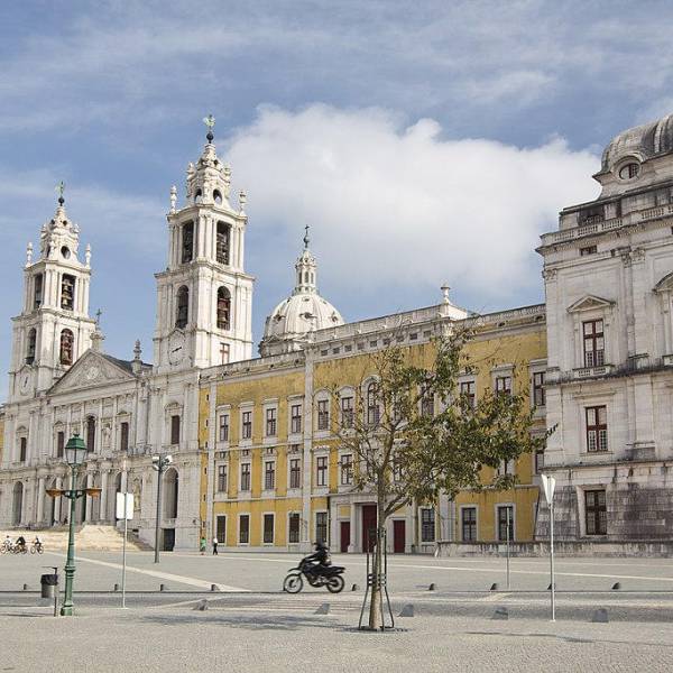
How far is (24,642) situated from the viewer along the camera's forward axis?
49.5ft

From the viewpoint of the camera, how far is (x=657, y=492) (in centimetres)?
3909

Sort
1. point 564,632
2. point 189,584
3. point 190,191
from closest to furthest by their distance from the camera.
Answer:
point 564,632
point 189,584
point 190,191

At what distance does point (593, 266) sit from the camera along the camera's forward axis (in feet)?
141

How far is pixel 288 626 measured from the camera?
674 inches

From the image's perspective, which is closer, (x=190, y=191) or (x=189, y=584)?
(x=189, y=584)

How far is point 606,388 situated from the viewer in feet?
136

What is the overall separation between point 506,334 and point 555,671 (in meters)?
37.4

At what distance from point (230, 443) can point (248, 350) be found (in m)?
8.79

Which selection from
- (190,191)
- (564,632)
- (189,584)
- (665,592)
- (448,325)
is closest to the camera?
(564,632)

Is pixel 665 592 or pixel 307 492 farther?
pixel 307 492

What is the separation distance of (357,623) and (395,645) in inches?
133

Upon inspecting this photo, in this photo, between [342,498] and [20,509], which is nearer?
[342,498]

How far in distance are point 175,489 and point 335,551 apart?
1608 cm

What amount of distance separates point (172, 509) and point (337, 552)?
16.1 meters

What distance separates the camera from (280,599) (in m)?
23.2

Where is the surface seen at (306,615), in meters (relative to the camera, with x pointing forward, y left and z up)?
(19.33, 0.56, -5.26)

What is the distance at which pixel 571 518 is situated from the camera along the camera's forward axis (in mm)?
41312

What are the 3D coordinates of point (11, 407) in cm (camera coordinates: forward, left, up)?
(7962, 2526, -554)

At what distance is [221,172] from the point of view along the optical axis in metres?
71.3

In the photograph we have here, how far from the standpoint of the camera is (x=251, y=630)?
16344 mm

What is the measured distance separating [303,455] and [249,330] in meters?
14.5

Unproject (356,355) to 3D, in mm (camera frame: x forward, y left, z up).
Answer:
(55125, -1057, -997)
